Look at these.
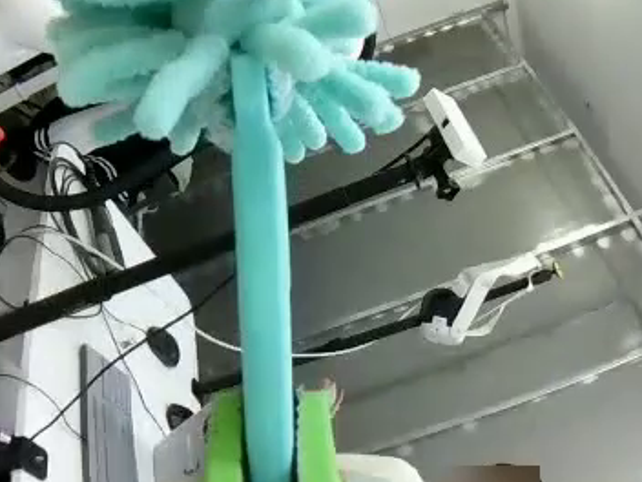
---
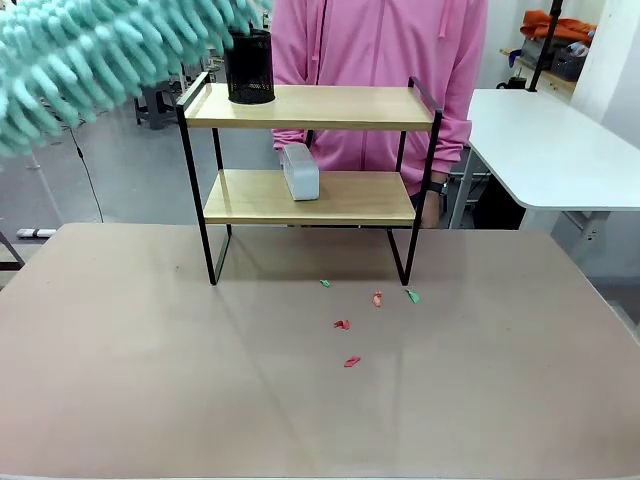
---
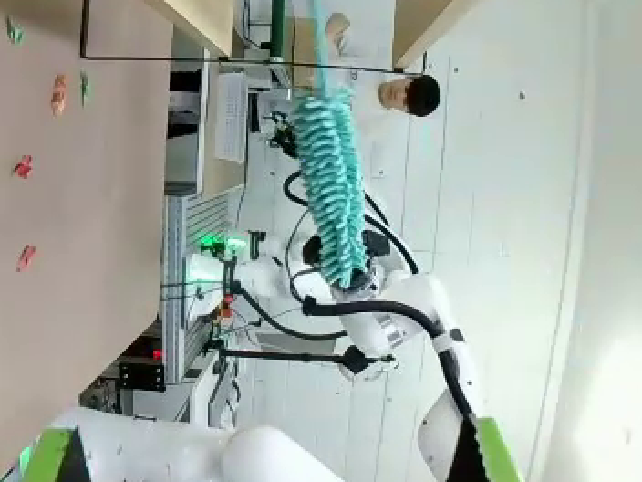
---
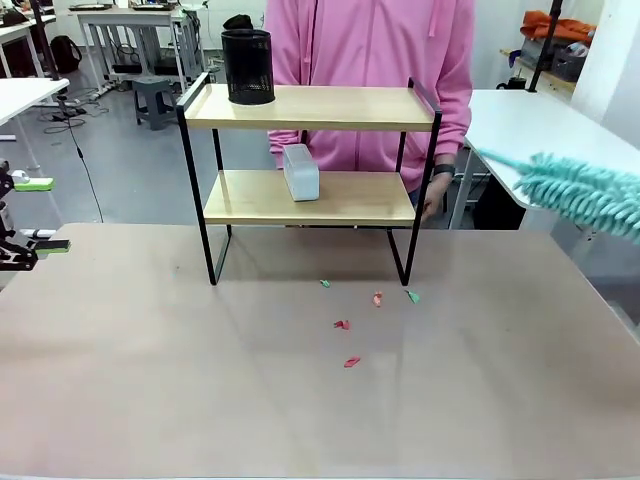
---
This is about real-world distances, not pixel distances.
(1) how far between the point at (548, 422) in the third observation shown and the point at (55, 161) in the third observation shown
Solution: The point at (548, 422) in the third observation shown and the point at (55, 161) in the third observation shown are 404 cm apart.
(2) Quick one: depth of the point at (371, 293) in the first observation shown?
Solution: The photo places the point at (371, 293) in the first observation shown at a depth of 307 cm.
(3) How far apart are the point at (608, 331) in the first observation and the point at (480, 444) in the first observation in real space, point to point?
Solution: In the real scene, the point at (608, 331) in the first observation and the point at (480, 444) in the first observation are separated by 70 cm, point to point.
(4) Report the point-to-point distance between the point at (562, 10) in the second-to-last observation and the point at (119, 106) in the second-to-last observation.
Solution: The direct distance between the point at (562, 10) in the second-to-last observation and the point at (119, 106) in the second-to-last observation works out to 350 cm.
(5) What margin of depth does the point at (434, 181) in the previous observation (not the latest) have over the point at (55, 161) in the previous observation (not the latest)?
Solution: Behind the point at (55, 161) in the previous observation (not the latest), at a greater camera distance, sits the point at (434, 181) in the previous observation (not the latest), by 323 cm.
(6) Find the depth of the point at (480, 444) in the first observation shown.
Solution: The point at (480, 444) in the first observation shown sits 245 cm from the camera.
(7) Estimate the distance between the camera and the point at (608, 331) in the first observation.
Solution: The depth at the point at (608, 331) in the first observation is 254 cm.
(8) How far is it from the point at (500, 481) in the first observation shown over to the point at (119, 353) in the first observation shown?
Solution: Going straight from the point at (500, 481) in the first observation shown to the point at (119, 353) in the first observation shown covers 92 cm.
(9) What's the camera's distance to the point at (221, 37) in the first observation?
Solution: The point at (221, 37) in the first observation is at a depth of 13 cm.
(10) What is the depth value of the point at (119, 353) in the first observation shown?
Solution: The distance from the camera to the point at (119, 353) in the first observation shown is 112 cm.
